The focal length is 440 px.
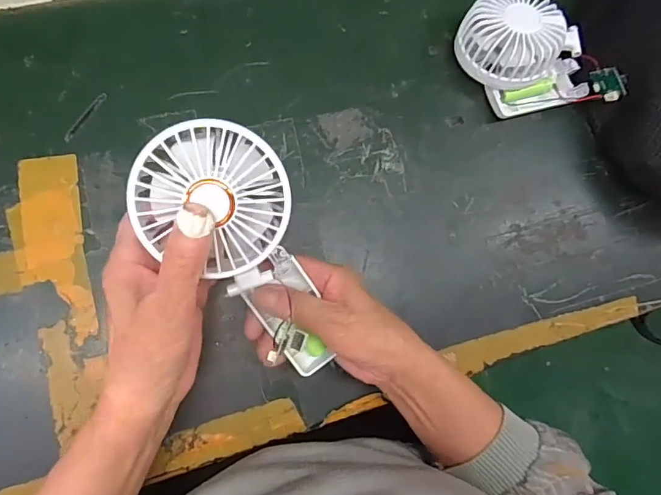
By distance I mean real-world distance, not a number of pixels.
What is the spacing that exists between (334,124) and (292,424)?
26.0 cm

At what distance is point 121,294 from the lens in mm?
236

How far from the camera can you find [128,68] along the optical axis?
367 mm

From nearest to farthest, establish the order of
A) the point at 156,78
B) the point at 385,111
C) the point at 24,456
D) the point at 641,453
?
the point at 24,456 → the point at 156,78 → the point at 385,111 → the point at 641,453

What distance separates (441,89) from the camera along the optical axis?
1.387 ft

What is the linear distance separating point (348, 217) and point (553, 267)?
194mm

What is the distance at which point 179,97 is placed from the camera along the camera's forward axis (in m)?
0.374

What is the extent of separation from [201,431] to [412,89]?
35.0 centimetres

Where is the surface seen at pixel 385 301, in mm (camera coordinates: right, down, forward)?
(46, 46, 389)

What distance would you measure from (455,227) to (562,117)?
160 millimetres

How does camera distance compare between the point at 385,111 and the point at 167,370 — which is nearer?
the point at 167,370

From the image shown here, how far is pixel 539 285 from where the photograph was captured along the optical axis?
418 mm

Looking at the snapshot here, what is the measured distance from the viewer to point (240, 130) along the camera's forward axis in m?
0.235

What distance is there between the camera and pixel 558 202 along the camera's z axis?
0.438m

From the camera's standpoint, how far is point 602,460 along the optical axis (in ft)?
3.960

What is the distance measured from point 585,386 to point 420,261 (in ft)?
3.579

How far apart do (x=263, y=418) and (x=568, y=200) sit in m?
0.342

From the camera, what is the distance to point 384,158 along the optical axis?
1.331 feet

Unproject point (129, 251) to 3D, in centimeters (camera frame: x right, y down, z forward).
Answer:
(-11.5, 0.2, 24.6)

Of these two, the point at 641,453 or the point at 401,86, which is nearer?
the point at 401,86

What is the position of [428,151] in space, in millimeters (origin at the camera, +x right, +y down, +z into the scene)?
(89, -89, 413)

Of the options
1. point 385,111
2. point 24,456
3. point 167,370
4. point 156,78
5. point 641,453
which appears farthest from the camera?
point 641,453

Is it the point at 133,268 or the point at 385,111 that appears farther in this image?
the point at 385,111
